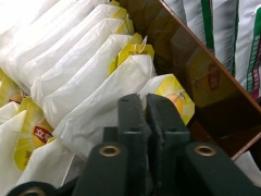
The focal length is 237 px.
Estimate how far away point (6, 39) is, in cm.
9.9
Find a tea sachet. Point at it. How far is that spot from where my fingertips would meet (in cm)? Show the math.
Where the fingertips would meet: pixel (147, 125), depth ≈ 11.2 cm
Tea sachet: pixel (105, 107), depth ≈ 10.3 cm
Forward = object depth - fingertip depth = 10.3 - 11.2 = -0.9 cm
Right of the fingertips ≈ -1.9 cm
Down from the fingertips ≈ -0.8 cm
Total distance = sqrt(forward^2 + right^2 + down^2) = sqrt((-0.9)^2 + (-1.9)^2 + (-0.8)^2) = 2.2 cm
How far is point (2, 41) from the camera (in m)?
0.099
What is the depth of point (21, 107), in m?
0.105
